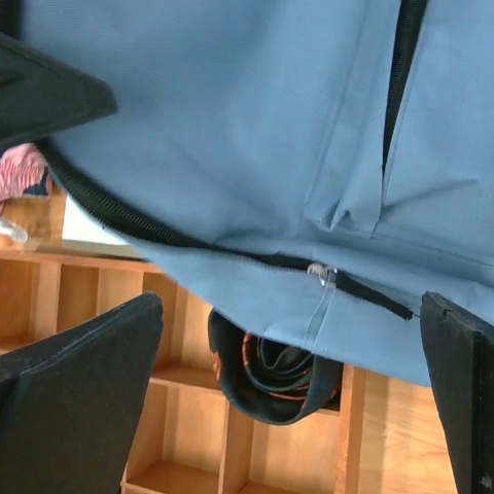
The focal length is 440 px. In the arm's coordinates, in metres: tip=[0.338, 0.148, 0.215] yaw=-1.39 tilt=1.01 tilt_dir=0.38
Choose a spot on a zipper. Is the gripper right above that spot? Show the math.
Zipper: at (410, 23)
Spot straight below the gripper: (354, 299)
Offset right in the image ~ 0.036 m
Offset up in the image ~ 0.150 m
Image right, in the arm's axes = (cos(yaw), sin(yaw)) = (cos(-1.39), sin(-1.39)) = (0.180, -0.984)
Image up, in the arm's axes = (-sin(yaw), cos(yaw)) = (0.984, 0.180)
Move = offset right * image right + offset up * image up = 0.036 * (0.180, -0.984) + 0.150 * (0.984, 0.180) = (0.154, -0.008) m
Goal = tip + move = (0.338, 0.148) + (0.154, -0.008) = (0.492, 0.140) m
Length of the move = sqrt(0.154**2 + (-0.008)**2) = 0.154 m
Lined up (within 0.02 m)? 0.154 >= 0.02, so no
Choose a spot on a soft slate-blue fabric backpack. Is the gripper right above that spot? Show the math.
Soft slate-blue fabric backpack: at (358, 153)
Spot straight below the gripper: (354, 299)
Offset right in the image ~ 0.005 m
Offset up in the image ~ 0.081 m
Image right, in the arm's axes = (cos(yaw), sin(yaw)) = (cos(-1.39), sin(-1.39)) = (0.180, -0.984)
Image up, in the arm's axes = (-sin(yaw), cos(yaw)) = (0.984, 0.180)
Move = offset right * image right + offset up * image up = 0.005 * (0.180, -0.984) + 0.081 * (0.984, 0.180) = (0.081, 0.010) m
Goal = tip + move = (0.338, 0.148) + (0.081, 0.010) = (0.419, 0.158) m
Length of the move = sqrt(0.081**2 + 0.010**2) = 0.082 m
Lined up (within 0.02 m)? 0.082 >= 0.02, so no
